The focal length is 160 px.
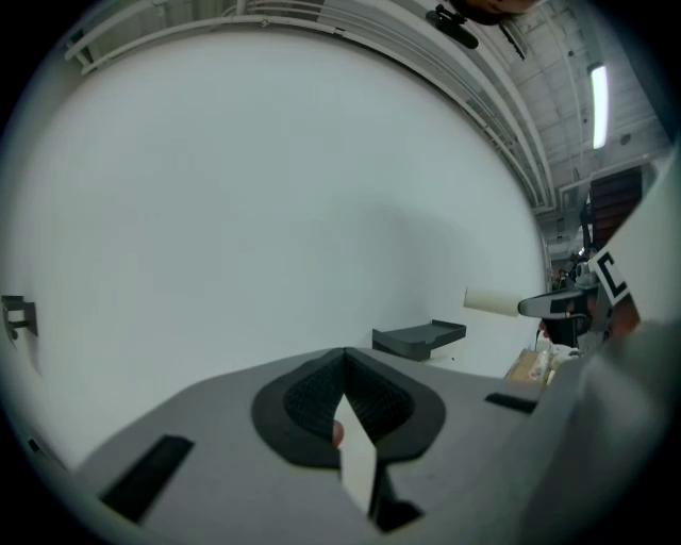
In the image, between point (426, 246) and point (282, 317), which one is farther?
point (426, 246)

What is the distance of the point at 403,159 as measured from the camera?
375mm

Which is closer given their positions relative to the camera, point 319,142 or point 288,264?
point 288,264

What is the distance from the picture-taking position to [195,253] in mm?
191

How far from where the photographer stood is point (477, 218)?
1.658ft

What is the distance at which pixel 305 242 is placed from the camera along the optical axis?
0.256 meters

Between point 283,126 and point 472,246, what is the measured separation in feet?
2.135

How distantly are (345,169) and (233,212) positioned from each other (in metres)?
0.228

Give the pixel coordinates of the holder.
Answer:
(418, 339)

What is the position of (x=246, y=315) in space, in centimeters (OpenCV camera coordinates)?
(-14.0, 6.7, 21.2)

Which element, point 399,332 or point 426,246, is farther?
point 426,246

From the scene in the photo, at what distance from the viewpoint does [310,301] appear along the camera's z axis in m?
0.249

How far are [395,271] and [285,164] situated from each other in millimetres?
297

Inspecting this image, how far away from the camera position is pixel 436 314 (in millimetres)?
356

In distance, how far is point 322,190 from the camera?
276 mm

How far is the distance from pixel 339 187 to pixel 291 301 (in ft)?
0.746

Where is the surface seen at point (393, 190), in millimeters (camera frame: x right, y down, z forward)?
(121, -188, 341)

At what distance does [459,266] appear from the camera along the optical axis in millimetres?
411
